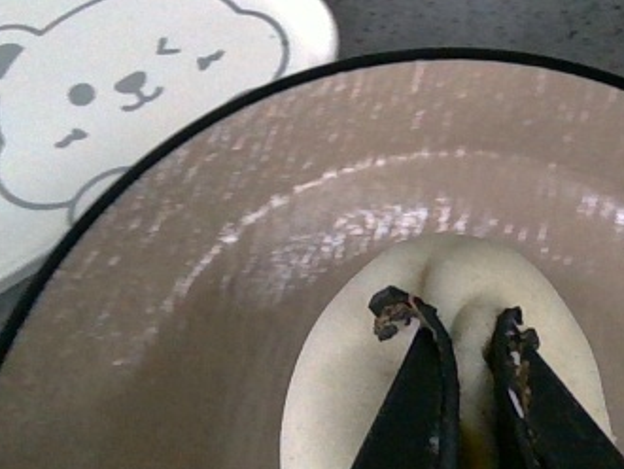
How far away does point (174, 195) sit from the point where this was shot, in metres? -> 0.205
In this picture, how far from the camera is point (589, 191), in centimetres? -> 20.0
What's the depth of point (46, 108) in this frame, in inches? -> 11.6
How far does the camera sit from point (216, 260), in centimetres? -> 20.7
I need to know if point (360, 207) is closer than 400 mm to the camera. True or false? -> true
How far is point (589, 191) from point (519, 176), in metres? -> 0.020
